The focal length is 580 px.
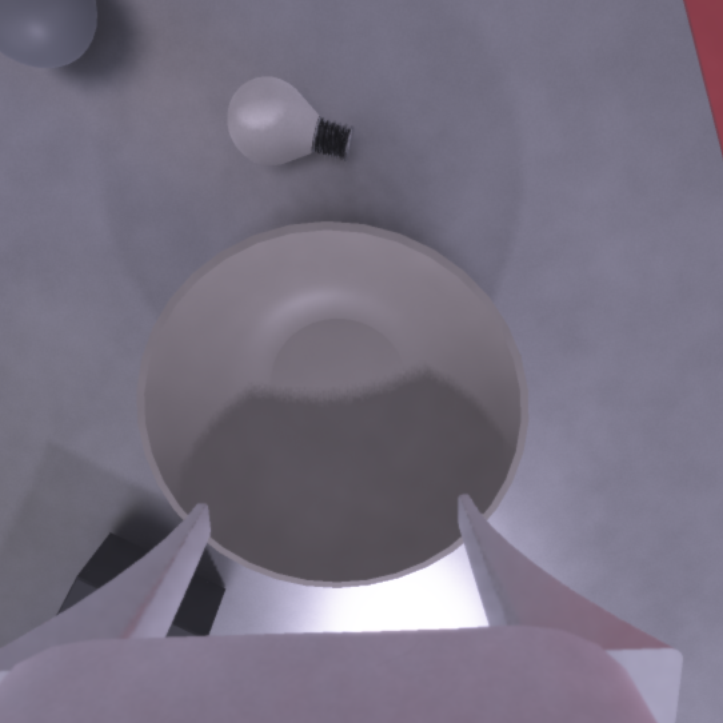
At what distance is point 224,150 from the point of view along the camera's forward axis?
24.4 centimetres

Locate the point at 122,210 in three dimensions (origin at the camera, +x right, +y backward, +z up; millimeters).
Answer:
(-103, -252, 65)

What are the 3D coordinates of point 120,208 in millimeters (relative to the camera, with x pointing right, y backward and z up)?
(-104, -252, 66)

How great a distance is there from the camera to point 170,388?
0.237 metres

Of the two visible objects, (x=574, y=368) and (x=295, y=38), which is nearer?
(x=295, y=38)

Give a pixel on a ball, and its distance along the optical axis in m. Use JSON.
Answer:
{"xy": [43, 24], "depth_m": 0.199}

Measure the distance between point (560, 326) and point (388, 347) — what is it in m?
0.078

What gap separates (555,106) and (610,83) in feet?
0.075

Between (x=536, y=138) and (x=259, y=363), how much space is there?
153mm

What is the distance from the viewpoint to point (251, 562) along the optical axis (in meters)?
0.245

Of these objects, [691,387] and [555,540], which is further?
[555,540]

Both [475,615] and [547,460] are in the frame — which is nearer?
[547,460]

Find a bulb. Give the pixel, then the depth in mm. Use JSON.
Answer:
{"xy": [282, 124], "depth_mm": 213}

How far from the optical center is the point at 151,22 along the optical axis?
0.759 feet

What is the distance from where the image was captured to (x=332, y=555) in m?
0.256

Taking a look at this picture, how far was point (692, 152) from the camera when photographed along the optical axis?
0.790 feet

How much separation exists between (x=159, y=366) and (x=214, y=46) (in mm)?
129

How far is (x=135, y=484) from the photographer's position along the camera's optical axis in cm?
29.0

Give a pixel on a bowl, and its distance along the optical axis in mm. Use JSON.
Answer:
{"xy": [332, 403], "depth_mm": 271}

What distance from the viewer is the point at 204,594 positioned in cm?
29.4
